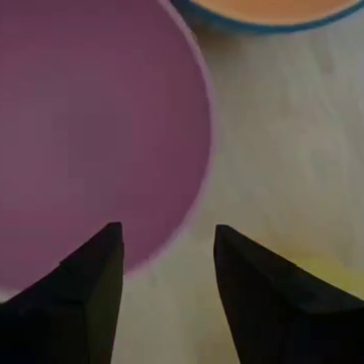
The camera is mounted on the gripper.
[INFO] spatial distance the spot at pixel (38, 87) to the pink bowl at (27, 131) (inches): 1.1
[INFO] spatial distance the spot at pixel (47, 221) to the spot at pixel (337, 39) (inches): 8.8
[INFO] spatial distance the spot at pixel (335, 179) to the spot at pixel (76, 134) (inches): 7.3
[INFO] spatial distance the spot at pixel (340, 56) to the spot at pixel (203, 336) (inches): 8.6
[INFO] distance camera to the pink bowl at (27, 131) (inches): 7.4
[INFO] depth reading for the spot at pixel (203, 336) (inches): 9.9
[INFO] distance from camera to the spot at pixel (340, 56) (inches): 9.3
[INFO] depth to the spot at pixel (335, 179) (inches): 10.0
